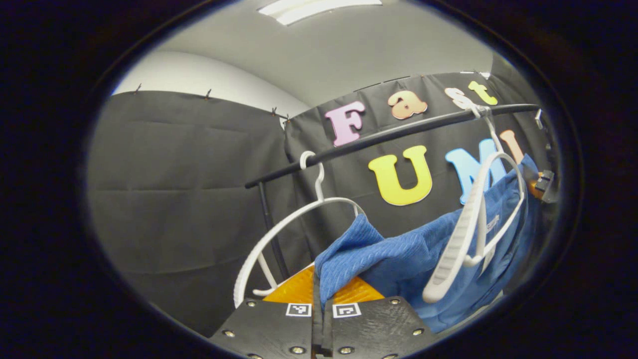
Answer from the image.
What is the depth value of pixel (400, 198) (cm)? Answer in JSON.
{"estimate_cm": 73.5}

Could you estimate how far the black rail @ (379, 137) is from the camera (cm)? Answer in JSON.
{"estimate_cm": 21.3}

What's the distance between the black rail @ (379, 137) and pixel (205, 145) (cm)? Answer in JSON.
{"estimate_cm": 86.4}

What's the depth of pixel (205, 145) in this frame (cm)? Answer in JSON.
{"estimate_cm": 68.3}

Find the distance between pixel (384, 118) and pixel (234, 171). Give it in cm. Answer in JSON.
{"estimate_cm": 96.3}

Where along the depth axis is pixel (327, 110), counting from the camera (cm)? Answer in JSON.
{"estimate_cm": 110.0}

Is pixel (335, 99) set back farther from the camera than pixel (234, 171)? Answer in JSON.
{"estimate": true}

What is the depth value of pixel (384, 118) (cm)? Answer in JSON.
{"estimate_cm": 87.3}

